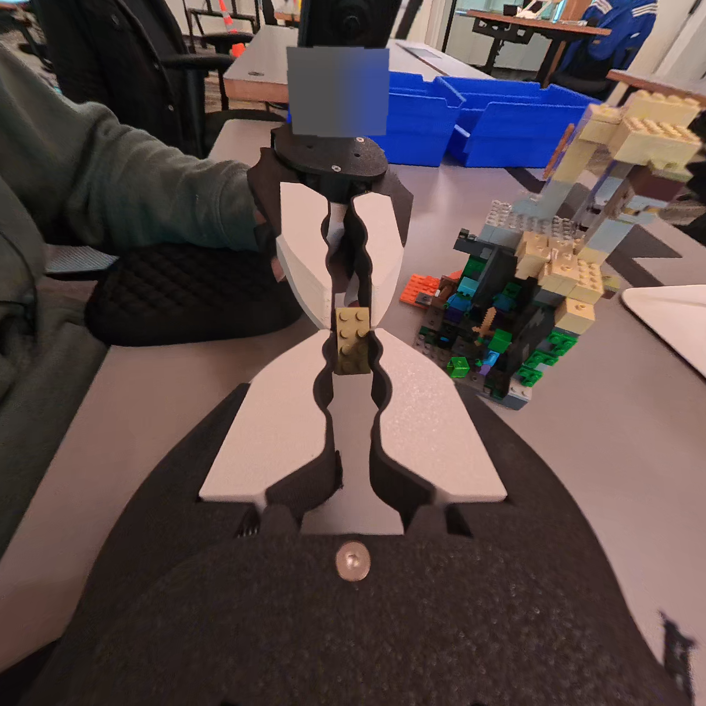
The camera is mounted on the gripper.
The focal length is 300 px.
Operator: With point [369, 287] as zero, what's the depth of point [654, 539]? (in centimeters) A rough figure will do.
Robot: 4cm behind.
Operator: Please determine whether point [602, 280] is closer to the camera than point [518, 409]. True or false?
Robot: true
Operator: How far is point [705, 437] located from point [518, 409]? (in centimeters) A rough figure will do.
Robot: approx 15cm
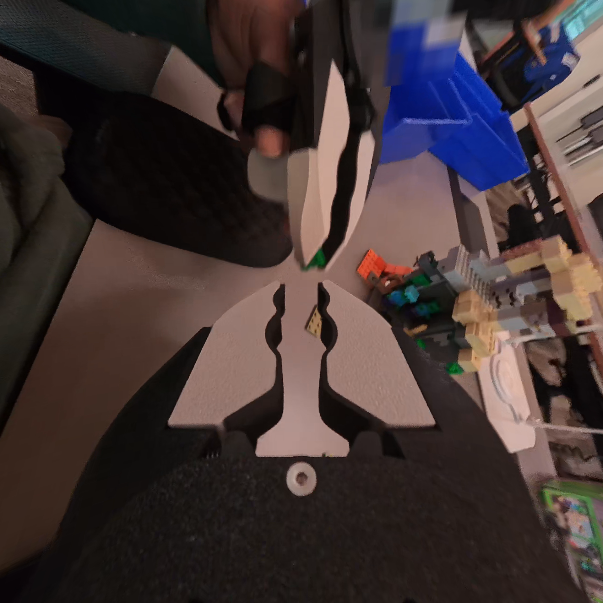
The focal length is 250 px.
Operator: Please determine whether point [66, 225] is closer to the camera than point [362, 330]. True or false?
Robot: false
Operator: How far is point [246, 254] located from point [12, 455]? (in centimeters) A rough figure will do.
Robot: approx 18cm
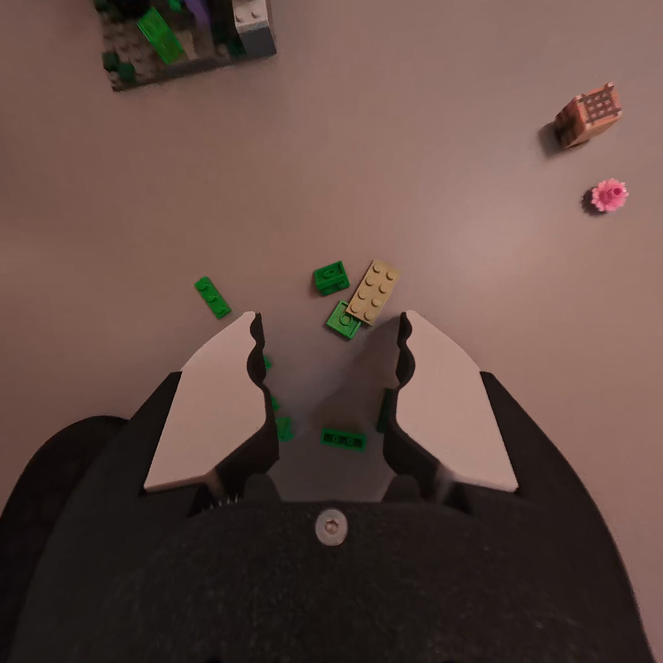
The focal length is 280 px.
Operator: Please determine whether point [161, 593] is closer to the camera than point [129, 237]. True or false?
Robot: true
Operator: How far is point [161, 593] located from point [129, 237]? (in centimeters) A rough figure will do.
Robot: approx 18cm
